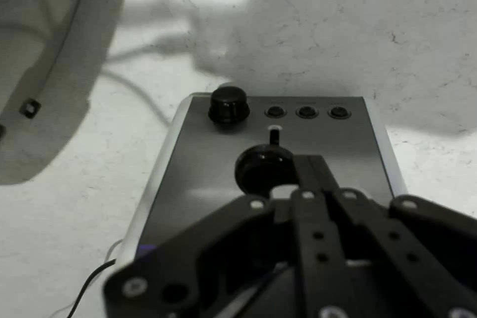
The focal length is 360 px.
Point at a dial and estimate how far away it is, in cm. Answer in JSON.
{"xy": [228, 105], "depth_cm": 24.4}
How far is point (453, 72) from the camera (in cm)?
28.0
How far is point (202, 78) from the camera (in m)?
0.302
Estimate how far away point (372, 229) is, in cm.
10.0
